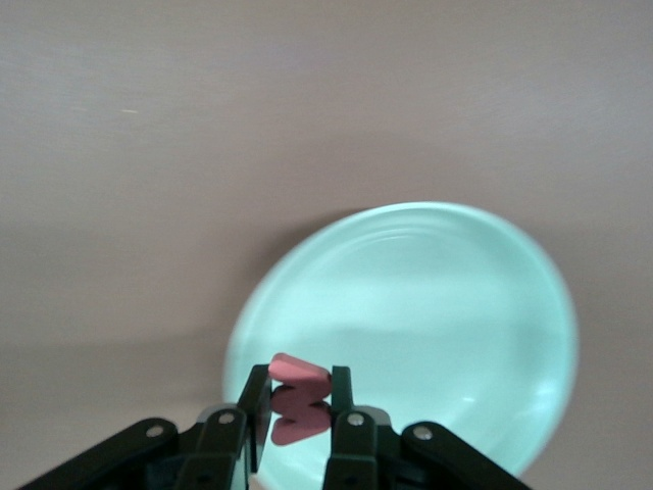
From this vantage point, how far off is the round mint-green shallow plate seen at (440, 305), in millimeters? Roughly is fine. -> Maybe 237 mm.
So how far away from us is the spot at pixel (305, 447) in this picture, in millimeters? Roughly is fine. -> It's 239 mm away.
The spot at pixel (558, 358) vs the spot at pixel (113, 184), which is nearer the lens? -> The spot at pixel (113, 184) sits closer.
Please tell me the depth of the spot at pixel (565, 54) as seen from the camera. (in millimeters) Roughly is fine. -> About 223 mm from the camera.
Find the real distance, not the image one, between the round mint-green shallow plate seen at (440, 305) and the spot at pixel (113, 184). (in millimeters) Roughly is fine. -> Straight line: 194 mm.
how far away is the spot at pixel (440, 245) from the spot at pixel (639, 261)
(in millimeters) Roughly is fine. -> 143 mm
